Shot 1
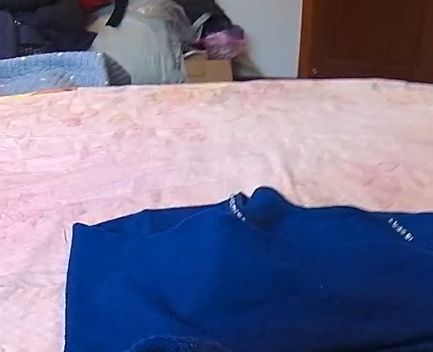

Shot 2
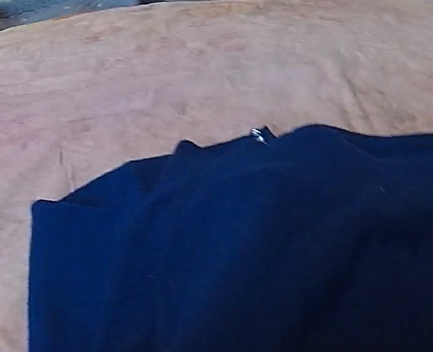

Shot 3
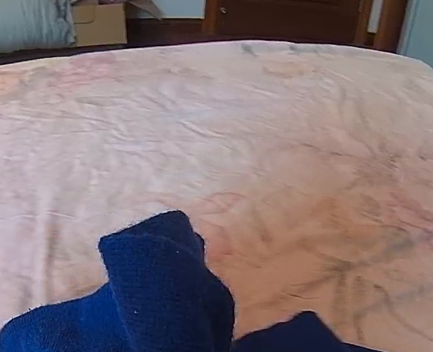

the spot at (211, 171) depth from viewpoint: 41 centimeters
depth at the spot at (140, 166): 40 centimeters
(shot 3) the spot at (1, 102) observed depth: 49 centimeters
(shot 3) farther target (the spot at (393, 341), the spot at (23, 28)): the spot at (23, 28)
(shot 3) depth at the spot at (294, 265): 32 centimeters
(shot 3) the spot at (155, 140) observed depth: 44 centimeters
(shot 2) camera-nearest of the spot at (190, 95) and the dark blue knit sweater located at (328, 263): the dark blue knit sweater located at (328, 263)
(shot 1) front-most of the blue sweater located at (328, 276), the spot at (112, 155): the blue sweater located at (328, 276)
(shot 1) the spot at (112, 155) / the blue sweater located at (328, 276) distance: 31 centimeters
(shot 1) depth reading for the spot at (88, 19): 184 centimeters
